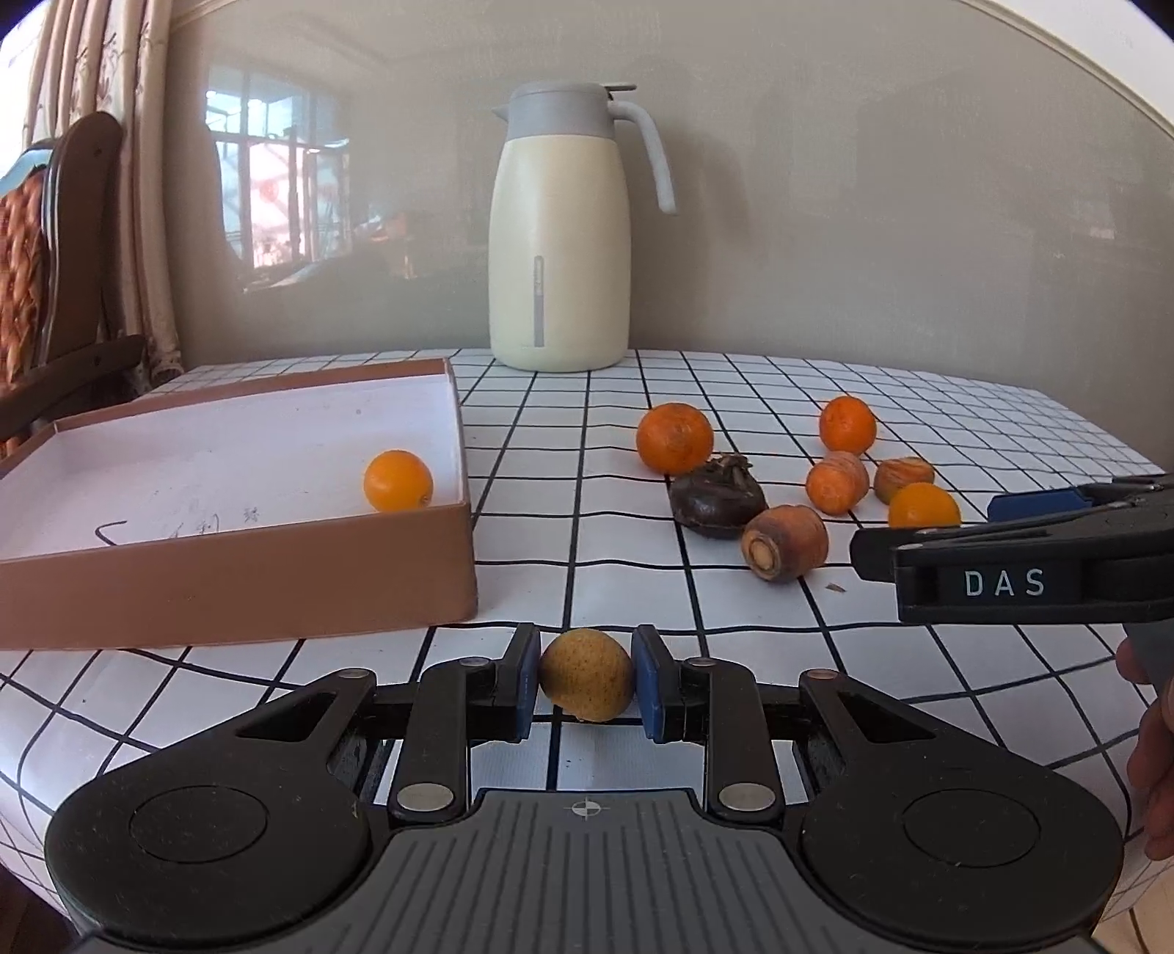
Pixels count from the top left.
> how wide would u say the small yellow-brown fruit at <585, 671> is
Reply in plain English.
I'd put it at 26 mm.
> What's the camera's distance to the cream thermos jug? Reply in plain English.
Somewhere near 424 mm.
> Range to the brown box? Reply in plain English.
Close to 247 mm.
